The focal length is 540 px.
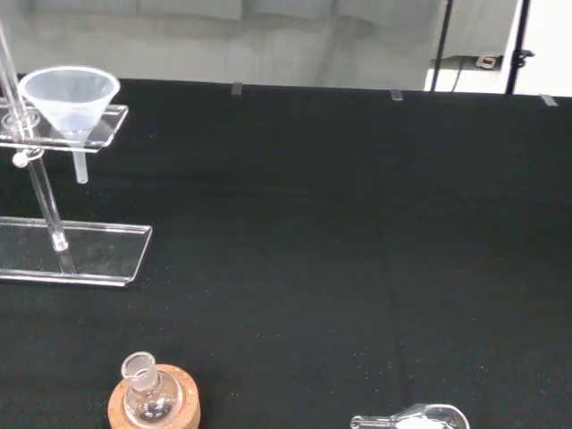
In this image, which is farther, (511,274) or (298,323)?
(511,274)

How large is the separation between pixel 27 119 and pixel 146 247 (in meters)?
0.206

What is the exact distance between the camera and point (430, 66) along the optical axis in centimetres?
138.2

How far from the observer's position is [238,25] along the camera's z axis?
131.3 cm

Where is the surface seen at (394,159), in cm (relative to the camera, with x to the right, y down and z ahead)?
(16.6, -8.7, 85.5)

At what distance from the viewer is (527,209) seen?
0.772m

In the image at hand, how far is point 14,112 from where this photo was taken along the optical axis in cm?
53.8

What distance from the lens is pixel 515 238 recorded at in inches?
28.53

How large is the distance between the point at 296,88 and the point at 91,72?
0.525m

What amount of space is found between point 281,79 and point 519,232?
2.762 feet

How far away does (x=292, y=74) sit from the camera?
55.14 inches

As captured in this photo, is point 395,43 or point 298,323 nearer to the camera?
point 298,323

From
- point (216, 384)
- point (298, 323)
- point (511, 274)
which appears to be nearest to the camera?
point (216, 384)

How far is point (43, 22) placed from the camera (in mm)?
1326

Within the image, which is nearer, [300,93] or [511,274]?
[511,274]

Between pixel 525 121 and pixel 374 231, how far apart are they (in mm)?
426

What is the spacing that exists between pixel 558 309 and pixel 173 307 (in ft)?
1.434

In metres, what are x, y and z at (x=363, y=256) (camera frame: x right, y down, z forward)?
(0.094, 0.051, 0.686)

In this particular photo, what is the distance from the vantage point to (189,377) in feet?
1.678

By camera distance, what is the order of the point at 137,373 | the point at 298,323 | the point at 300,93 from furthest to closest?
the point at 300,93 > the point at 298,323 > the point at 137,373

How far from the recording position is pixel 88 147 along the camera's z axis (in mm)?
524

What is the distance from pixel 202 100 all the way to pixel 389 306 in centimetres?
53.7

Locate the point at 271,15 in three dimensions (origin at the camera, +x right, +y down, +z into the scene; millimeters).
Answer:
(-41, -473, 1297)
